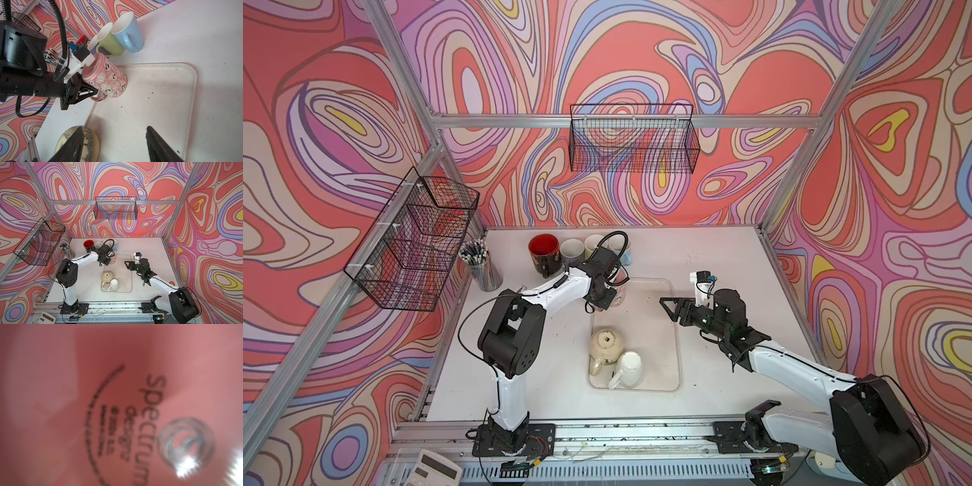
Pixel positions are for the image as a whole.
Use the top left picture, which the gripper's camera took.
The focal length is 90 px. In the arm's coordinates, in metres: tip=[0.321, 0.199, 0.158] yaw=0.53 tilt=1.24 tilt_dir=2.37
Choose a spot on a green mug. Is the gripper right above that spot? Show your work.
Green mug: pixel (109, 43)
Going straight down, the gripper lands at: (156, 144)
Offset right in the image: about -0.058 m
Offset up in the image: about 0.289 m
Image right, in the arm's axes = (cos(yaw), sin(yaw)) = (cos(0.53), sin(0.53)) = (0.863, 0.506)
Image up, in the arm's axes = (-sin(yaw), cos(yaw)) = (-0.506, 0.863)
Move = offset right * image right + offset up * image up = -0.058 * (0.863, 0.506) + 0.289 * (-0.506, 0.863) = (-0.196, 0.220) m
Target = tip + move = (0.321, 0.199) + (-0.196, 0.220) = (0.125, 0.419) m
Length of the move = sqrt((-0.196)^2 + 0.220^2) = 0.295 m
Lined up (within 0.02 m)? 0.295 >= 0.02, so no
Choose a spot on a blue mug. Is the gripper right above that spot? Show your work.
Blue mug: pixel (128, 32)
Going straight down, the gripper lands at: (156, 144)
Offset right in the image: about 0.021 m (as if seen from straight overhead; perspective puts the point's pixel left of the landing spot)
Offset up in the image: about 0.246 m
Image right, in the arm's axes = (cos(yaw), sin(yaw)) = (cos(0.53), sin(0.53)) = (0.863, 0.506)
Image up, in the arm's axes = (-sin(yaw), cos(yaw)) = (-0.506, 0.863)
Move = offset right * image right + offset up * image up = 0.021 * (0.863, 0.506) + 0.246 * (-0.506, 0.863) = (-0.106, 0.223) m
Target = tip + move = (0.321, 0.199) + (-0.106, 0.223) = (0.215, 0.422) m
Length of the move = sqrt((-0.106)^2 + 0.223^2) = 0.247 m
Lined up (within 0.02 m)? 0.247 >= 0.02, so no
